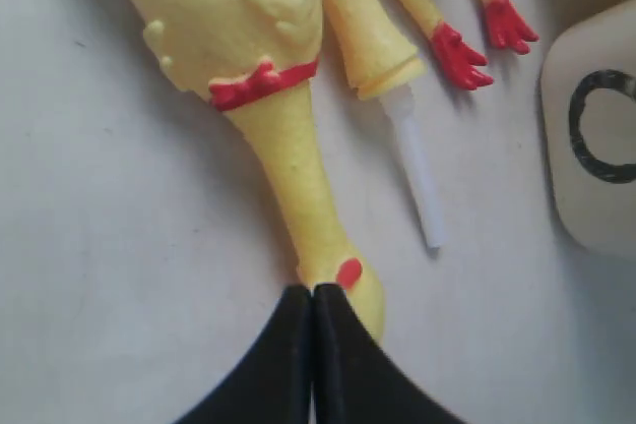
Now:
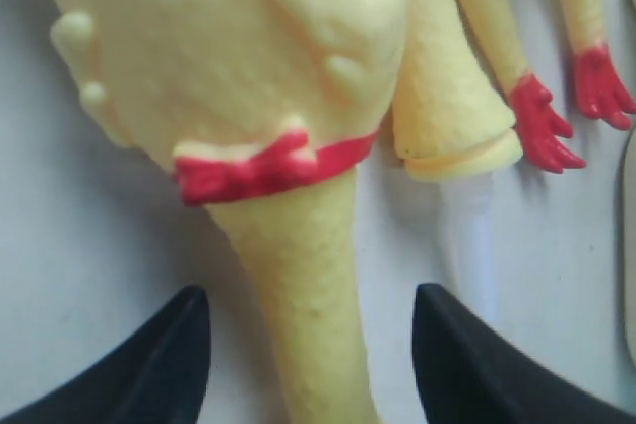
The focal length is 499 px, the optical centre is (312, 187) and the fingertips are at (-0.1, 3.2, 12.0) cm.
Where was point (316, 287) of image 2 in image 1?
[292, 152]
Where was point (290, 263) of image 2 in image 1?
[275, 139]
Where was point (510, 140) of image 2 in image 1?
[414, 63]
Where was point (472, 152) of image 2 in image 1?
[390, 73]
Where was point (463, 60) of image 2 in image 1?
[378, 17]
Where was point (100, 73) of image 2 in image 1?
[168, 50]
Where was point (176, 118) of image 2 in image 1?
[208, 66]
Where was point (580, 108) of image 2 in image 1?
[493, 44]
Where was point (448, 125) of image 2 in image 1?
[372, 59]
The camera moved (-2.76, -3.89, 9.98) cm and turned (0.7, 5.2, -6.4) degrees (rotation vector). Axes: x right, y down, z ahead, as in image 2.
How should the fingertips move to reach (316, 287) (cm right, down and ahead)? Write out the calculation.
Match in image 1: (292, 152)
Lens distortion: small
Corrected for the turn = (292, 152) rotated by (-0.7, -5.2, 6.4) degrees = (250, 153)
Disparity in y = 153 − 287 = -134 px
Pixels from centre = 153 − 187 = -34 px
Depth = (focal length × move down − pixels from centre × move ahead) ÷ disparity = (499 × (-3.89) − (-34) × 9.98) ÷ (-134) = (-1941.11 − (-339.32)) ÷ (-134) = -1601.79 ÷ (-134) = 12.0 cm
Right of the camera = (x − centre x) × depth ÷ focal length = (316 − 312) × 12.0 ÷ 499 = 0.1 cm
Down from the camera = (y − centre y) × depth ÷ focal length = (287 − 187) × 12.0 ÷ 499 = 2.4 cm
Offset = (right, down, depth) − fingertips = (0.1, 2.4, 12.0) − (-0.1, 3.2, 12.0) = (0.2, -0.8, 0.0) cm
Would closing now pinch that exact spot? yes
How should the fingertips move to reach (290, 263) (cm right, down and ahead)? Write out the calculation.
Match in image 1: (275, 139)
Lens distortion: small
Corrected for the turn = (275, 139) rotated by (-0.7, -5.2, 6.4) degrees = (235, 138)
Disparity in y = 138 − 263 = -125 px
Pixels from centre = 138 − 187 = -49 px
Depth = (focal length × move down − pixels from centre × move ahead) ÷ disparity = (499 × (-3.89) − (-49) × 9.98) ÷ (-125) = (-1941.11 − (-489.02)) ÷ (-125) = -1452.09 ÷ (-125) = 11.6 cm
Right of the camera = (x − centre x) × depth ÷ focal length = (290 − 312) × 11.6 ÷ 499 = -0.5 cm
Down from the camera = (y − centre y) × depth ÷ focal length = (263 − 187) × 11.6 ÷ 499 = 1.8 cm
Offset = (right, down, depth) − fingertips = (-0.5, 1.8, 11.6) − (-0.1, 3.2, 12.0) = (-0.4, -1.4, -0.4) cm
Would closing now pinch that exact spot? maybe
